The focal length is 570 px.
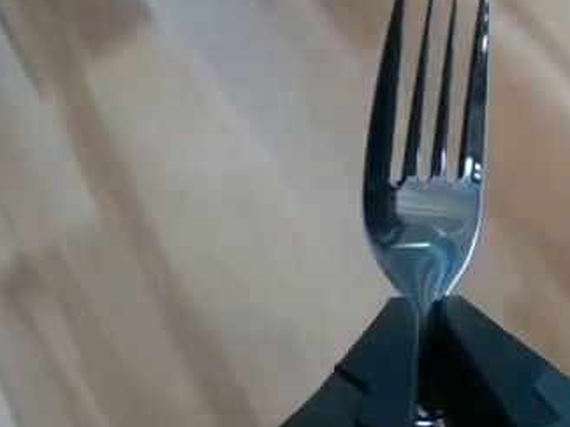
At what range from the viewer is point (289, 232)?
158 mm

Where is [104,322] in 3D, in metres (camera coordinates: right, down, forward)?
(-0.047, 0.029, 0.161)

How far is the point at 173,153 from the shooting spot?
0.175 m

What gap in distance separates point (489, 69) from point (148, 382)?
5.02 inches

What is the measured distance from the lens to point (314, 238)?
0.156 m

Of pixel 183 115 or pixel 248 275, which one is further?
pixel 183 115

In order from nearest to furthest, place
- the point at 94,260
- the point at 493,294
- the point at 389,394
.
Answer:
the point at 389,394 < the point at 493,294 < the point at 94,260

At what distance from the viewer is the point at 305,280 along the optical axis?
0.152m

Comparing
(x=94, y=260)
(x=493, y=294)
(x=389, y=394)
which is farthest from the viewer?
(x=94, y=260)

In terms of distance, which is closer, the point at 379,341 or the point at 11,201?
the point at 379,341

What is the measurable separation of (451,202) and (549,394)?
54mm

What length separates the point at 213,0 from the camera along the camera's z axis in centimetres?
19.2

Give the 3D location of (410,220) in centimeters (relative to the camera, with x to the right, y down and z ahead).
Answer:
(2.5, 0.1, 11.0)

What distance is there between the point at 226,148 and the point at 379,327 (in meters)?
0.097

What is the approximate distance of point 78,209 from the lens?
176 millimetres

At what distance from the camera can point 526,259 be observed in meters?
0.141

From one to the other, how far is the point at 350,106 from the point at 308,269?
50mm

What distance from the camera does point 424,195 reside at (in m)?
0.112

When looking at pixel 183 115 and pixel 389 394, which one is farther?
pixel 183 115

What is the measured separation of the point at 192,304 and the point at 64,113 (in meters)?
0.077

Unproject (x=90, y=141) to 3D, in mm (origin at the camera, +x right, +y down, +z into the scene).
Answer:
(-57, -22, 183)

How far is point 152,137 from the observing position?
0.586ft

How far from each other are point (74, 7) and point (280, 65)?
3.00 inches
